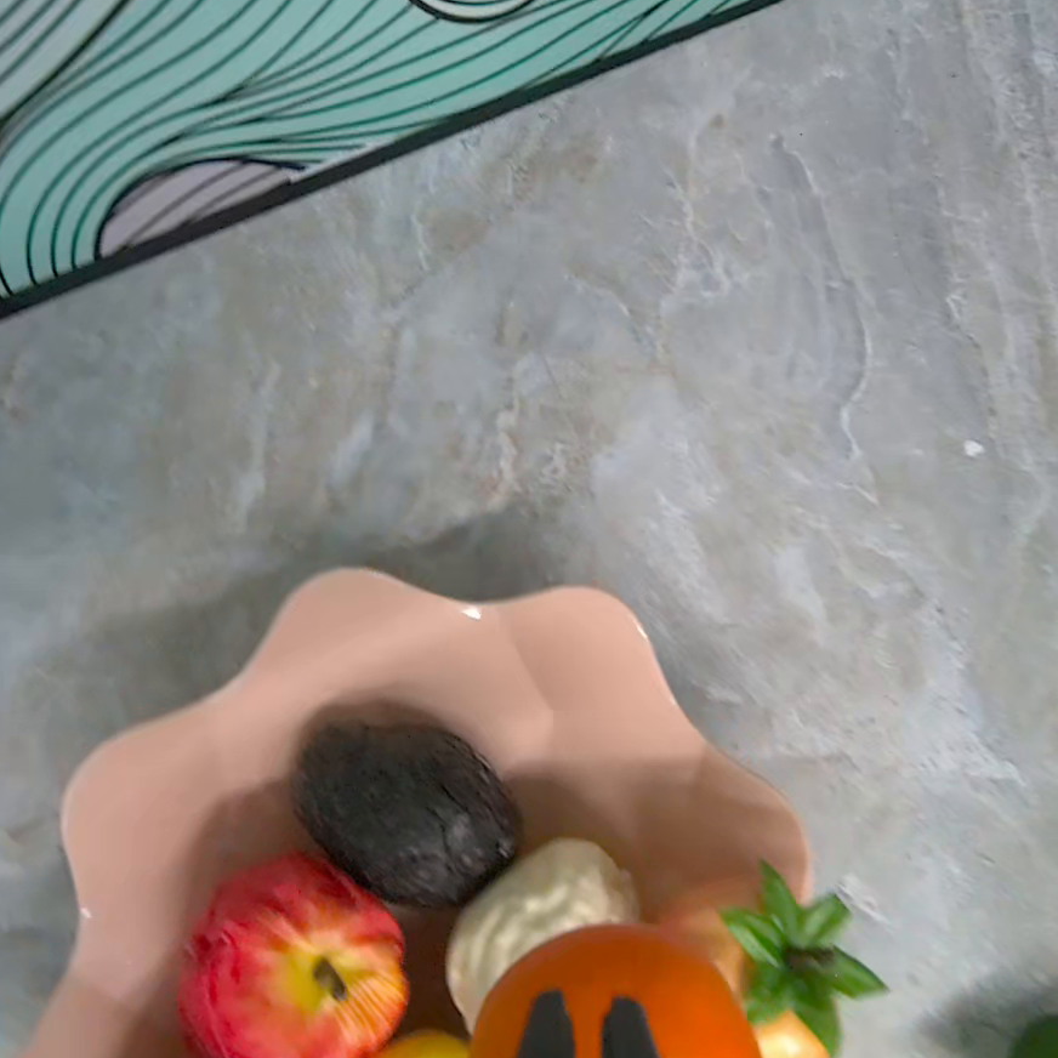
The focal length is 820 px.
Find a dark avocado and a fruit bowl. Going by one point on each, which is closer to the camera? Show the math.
Dark avocado: pixel (410, 814), depth: about 26.6 cm
Fruit bowl: pixel (532, 673), depth: about 30.5 cm
Comparison: 26.6 < 30.5
Closer to the camera: dark avocado
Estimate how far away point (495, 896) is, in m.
0.266
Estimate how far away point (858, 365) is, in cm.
38.8
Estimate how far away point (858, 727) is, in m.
0.344
